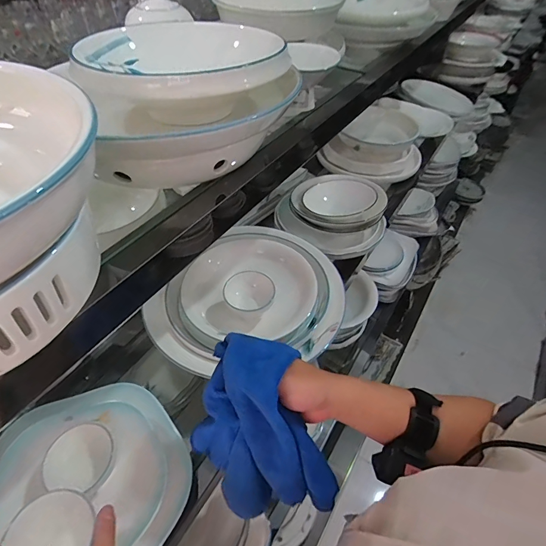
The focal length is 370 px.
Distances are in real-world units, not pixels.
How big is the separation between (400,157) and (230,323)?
74.0 cm

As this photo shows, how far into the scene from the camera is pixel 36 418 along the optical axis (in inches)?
21.64

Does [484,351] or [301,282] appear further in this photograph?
[484,351]

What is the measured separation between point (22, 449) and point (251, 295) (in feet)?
1.308

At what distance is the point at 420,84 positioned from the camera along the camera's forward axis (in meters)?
1.506

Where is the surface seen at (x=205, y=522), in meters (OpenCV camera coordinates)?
(-0.124, 0.461, 0.685)

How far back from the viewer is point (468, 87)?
5.020ft

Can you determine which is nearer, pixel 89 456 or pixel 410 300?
pixel 89 456

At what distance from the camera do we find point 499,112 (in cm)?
222.6

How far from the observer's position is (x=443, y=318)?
6.367ft

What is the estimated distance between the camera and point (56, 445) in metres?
0.467

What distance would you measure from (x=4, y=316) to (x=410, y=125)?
4.097ft

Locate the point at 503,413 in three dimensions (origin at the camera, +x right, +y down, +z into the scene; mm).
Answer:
(250, 152, 403)

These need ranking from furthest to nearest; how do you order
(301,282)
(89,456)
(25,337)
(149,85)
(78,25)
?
(78,25)
(301,282)
(89,456)
(149,85)
(25,337)

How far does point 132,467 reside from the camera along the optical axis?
1.619 ft

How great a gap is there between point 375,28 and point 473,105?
1097 millimetres

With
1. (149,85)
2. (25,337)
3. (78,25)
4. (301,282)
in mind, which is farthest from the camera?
(78,25)

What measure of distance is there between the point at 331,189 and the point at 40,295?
73.1 cm

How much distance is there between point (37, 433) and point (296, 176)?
2.742 feet

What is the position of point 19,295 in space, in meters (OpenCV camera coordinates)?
(-0.168, 0.015, 0.246)

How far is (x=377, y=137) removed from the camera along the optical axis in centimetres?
123.2

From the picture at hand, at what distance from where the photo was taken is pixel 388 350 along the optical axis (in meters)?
1.630
